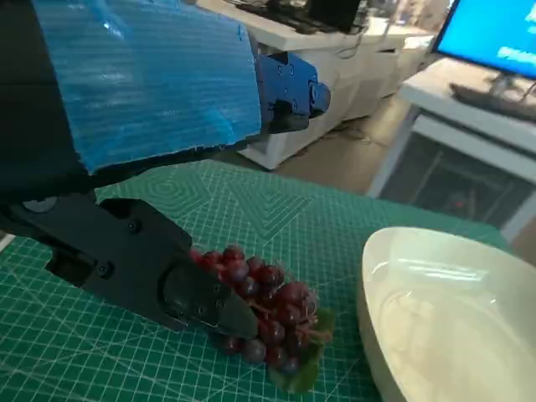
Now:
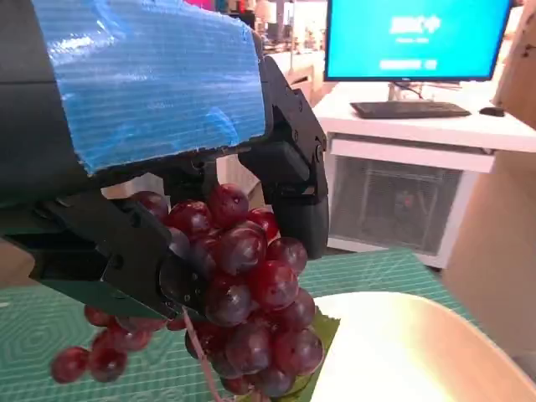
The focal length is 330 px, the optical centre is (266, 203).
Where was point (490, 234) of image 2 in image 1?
[527, 262]
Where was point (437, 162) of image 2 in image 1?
[517, 170]
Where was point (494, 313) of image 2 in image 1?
hidden
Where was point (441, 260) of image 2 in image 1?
hidden
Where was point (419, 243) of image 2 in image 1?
hidden
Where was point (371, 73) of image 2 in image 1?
[485, 57]
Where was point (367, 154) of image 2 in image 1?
[446, 140]
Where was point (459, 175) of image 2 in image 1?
[529, 189]
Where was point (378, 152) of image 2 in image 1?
[460, 141]
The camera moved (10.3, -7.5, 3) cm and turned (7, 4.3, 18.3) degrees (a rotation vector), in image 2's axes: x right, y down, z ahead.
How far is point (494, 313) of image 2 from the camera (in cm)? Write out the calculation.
In image 1: hidden, so can't triangulate
Depth by eye ~ 135.6 cm
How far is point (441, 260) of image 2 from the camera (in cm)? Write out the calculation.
In image 1: hidden, so can't triangulate
Depth by eye ~ 160.7 cm
